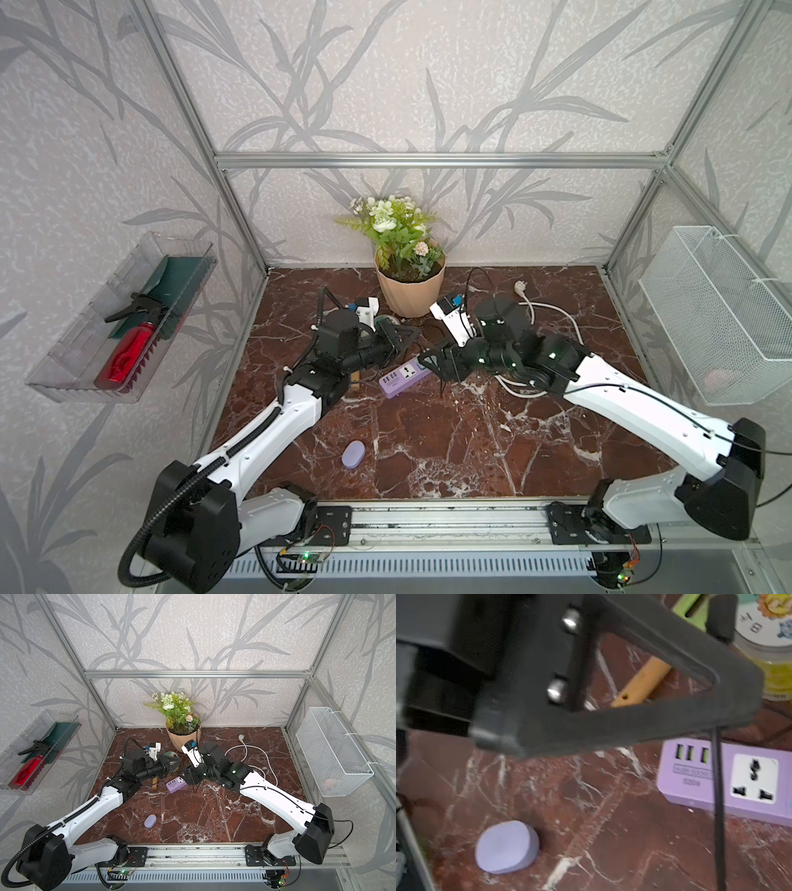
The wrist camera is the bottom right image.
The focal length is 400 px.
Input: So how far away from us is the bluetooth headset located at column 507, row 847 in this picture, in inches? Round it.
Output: 15 inches.
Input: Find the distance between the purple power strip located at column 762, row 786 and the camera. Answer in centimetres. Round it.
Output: 31 centimetres.
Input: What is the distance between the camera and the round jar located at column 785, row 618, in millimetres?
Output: 305 millimetres.
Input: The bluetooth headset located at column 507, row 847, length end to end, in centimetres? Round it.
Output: 6 centimetres.
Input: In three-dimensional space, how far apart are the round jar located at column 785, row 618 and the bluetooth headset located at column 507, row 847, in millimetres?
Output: 307 millimetres.
